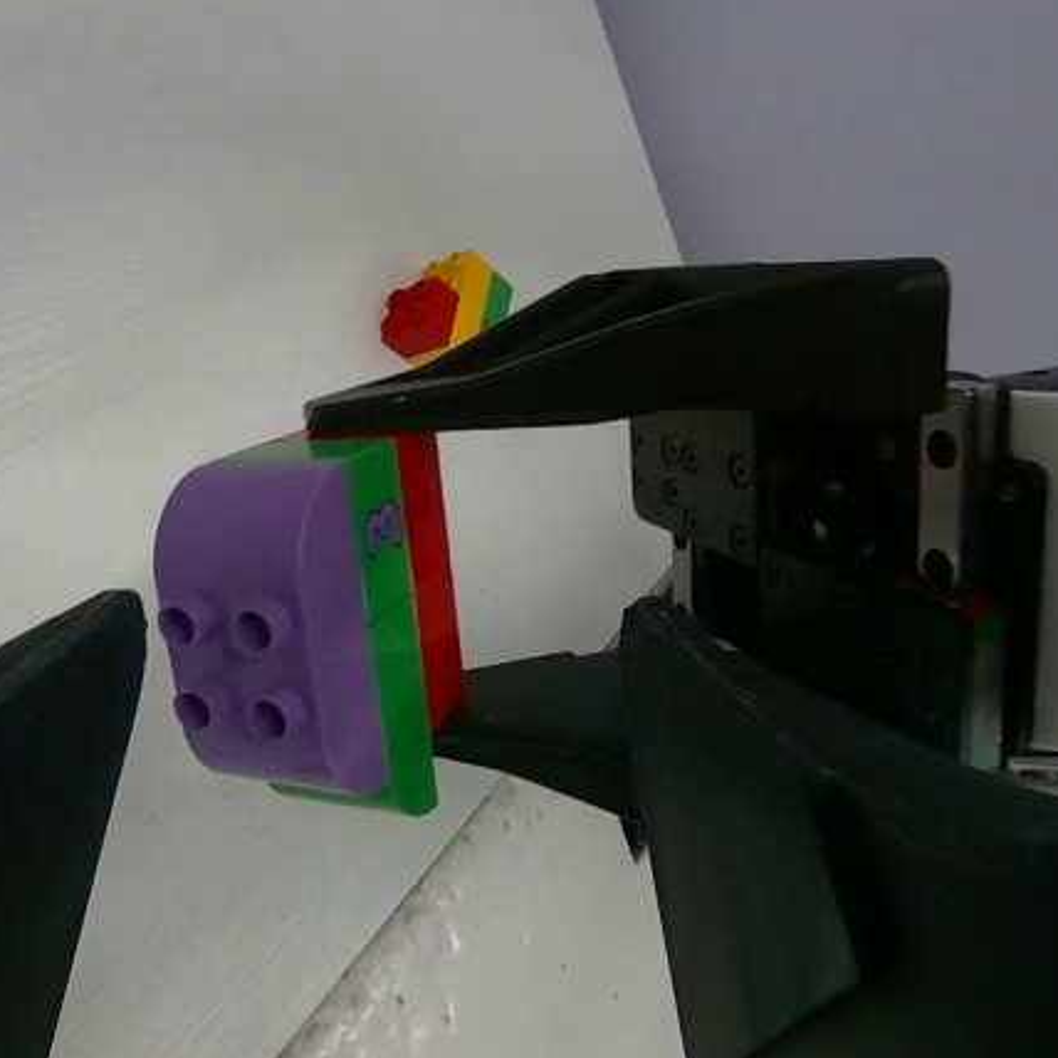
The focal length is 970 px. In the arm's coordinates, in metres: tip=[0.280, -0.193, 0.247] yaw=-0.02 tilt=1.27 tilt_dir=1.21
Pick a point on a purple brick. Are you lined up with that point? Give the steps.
Purple brick: pixel (268, 653)
Spot straight below the gripper: (303, 622)
Offset right in the picture ≈ -0.003 m
Offset up in the picture ≈ -0.005 m
Picture right, in the arm's axes = (cos(yaw), sin(yaw)) = (cos(-0.02), sin(-0.02)) = (1.000, -0.020)
Picture up, in the arm's axes = (-sin(yaw), cos(yaw)) = (0.020, 1.000)
Move = offset right × picture right + offset up × picture up = -0.003 × (1.000, -0.020) + (-0.005) × (0.020, 1.000) = (-0.003, -0.005) m
New position = tip + move = (0.280, -0.193) + (-0.003, -0.005) = (0.277, -0.198) m
Length of the move = √((-0.003)² + (-0.005)²) = 0.006 m
Lined up (within 0.02 m)? 0.006 < 0.02, so yes
